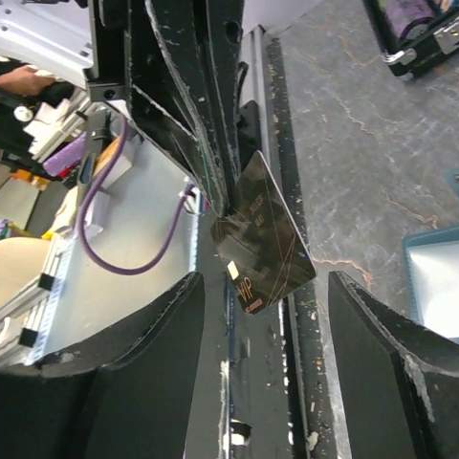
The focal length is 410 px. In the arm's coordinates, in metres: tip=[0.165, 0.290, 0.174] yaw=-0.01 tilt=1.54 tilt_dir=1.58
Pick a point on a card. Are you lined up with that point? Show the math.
Card: at (255, 234)
Where the gripper would land if it went straight down: (433, 387)
Error right in the image ≈ -0.014 m
Error up in the image ≈ 0.032 m
Image right, in the arm's axes = (cos(yaw), sin(yaw)) = (cos(-0.01), sin(-0.01)) = (1.000, -0.010)
Image up, in the arm's axes = (-sin(yaw), cos(yaw)) = (0.010, 1.000)
Move = error right × image right + error up × image up = -0.014 × (1.000, -0.010) + 0.032 × (0.010, 1.000) = (-0.014, 0.032) m
Goal = tip + move = (0.165, 0.290) + (-0.014, 0.032) = (0.151, 0.322) m
Distance to move = √((-0.014)² + 0.032²) = 0.035 m
Lined up (within 0.02 m)? 0.035 ≥ 0.02, so no
